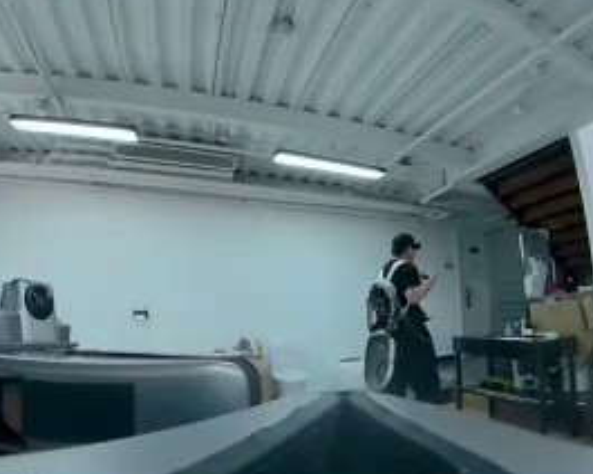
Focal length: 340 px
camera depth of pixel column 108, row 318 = 356 centimetres
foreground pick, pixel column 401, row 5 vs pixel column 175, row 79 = pixel column 401, row 5
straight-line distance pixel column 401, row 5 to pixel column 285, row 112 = 137 centimetres
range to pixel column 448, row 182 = 369 centimetres
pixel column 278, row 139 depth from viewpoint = 341 centimetres
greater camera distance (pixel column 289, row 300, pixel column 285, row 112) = pixel column 289, row 300
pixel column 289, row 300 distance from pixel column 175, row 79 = 275 centimetres
